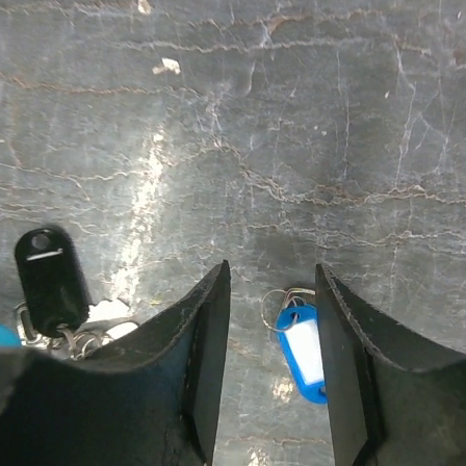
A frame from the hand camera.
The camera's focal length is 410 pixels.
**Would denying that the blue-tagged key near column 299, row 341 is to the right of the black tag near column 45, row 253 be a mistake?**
yes

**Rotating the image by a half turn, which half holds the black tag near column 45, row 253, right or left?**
right

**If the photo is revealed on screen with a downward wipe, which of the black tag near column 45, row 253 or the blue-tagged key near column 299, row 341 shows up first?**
the black tag

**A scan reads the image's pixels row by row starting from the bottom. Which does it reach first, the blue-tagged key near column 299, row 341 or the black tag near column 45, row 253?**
the blue-tagged key

